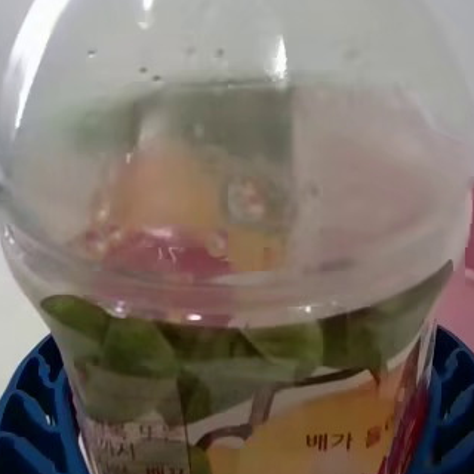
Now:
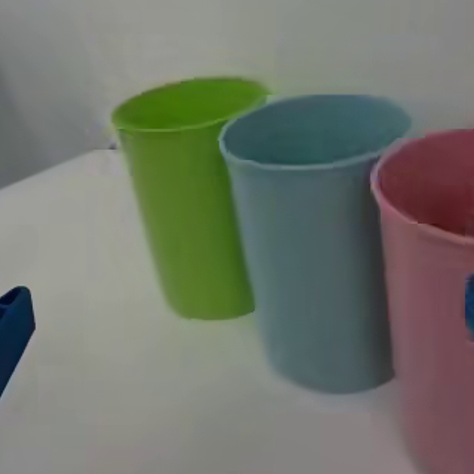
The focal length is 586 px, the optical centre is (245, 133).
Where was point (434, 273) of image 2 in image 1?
out of view
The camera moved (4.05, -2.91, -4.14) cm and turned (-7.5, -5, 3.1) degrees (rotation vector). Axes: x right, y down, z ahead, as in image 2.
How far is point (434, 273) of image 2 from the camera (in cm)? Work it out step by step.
In image 1: out of view, so can't triangulate
Depth by eye ≈ 33.3 cm
